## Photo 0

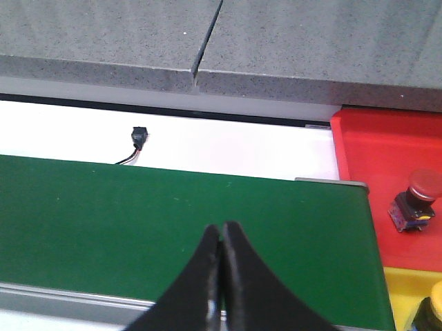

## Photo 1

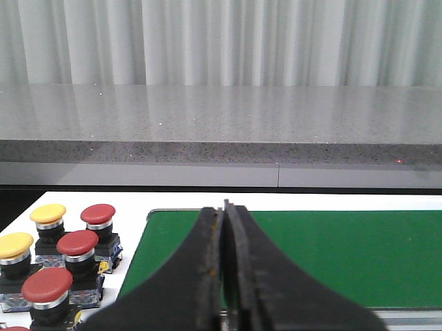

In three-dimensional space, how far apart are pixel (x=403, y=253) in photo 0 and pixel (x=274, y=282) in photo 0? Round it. 38 cm
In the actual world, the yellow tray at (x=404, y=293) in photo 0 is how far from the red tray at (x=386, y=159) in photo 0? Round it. 20 cm
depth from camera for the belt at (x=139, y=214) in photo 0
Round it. 35 cm
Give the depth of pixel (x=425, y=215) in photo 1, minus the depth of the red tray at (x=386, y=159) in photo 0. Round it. -10 cm
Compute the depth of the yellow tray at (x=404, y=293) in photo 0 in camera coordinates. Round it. 36 cm
